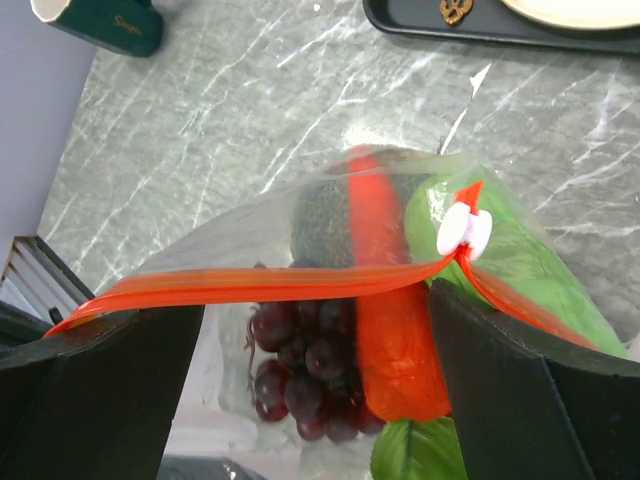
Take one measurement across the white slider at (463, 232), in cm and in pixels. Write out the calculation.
Real span: about 1.6 cm
Edges: (441, 225), (488, 241)
Apparent span = sqrt((488 - 441)^2 + (241 - 225)^2) = 50 px
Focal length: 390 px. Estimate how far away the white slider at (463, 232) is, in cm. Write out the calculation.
Distance = focal length * real span / apparent span = 390 * 1.6 / 50 = 12.5 cm
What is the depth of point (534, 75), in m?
0.289
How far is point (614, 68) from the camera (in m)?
0.267
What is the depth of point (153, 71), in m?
0.486
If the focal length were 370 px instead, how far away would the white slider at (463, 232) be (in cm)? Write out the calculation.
Distance = focal length * real span / apparent span = 370 * 1.6 / 50 = 11.8 cm
